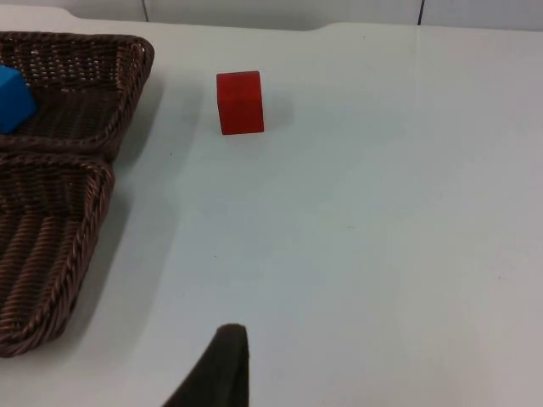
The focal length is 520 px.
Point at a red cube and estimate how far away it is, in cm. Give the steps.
Location: (238, 88)
Opposite edges: (237, 72), (242, 133)
Apparent size = √((242 - 237)² + (133 - 72)²) = 61 px
True size ≈ 6.7 cm
Depth = focal length × true size / apparent size = 520 × 6.7 / 61 = 57.1 cm
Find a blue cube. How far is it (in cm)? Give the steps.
Location: (18, 105)
Opposite edges: (18, 71), (18, 125)
Apparent size = 125 - 71 = 54 px
True size ≈ 5.9 cm
Depth = focal length × true size / apparent size = 520 × 5.9 / 54 = 56.8 cm
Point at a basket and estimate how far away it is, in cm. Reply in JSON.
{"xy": [53, 195], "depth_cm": 48.9}
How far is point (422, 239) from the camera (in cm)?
48.0
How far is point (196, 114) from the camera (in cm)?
61.4
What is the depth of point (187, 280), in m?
0.46
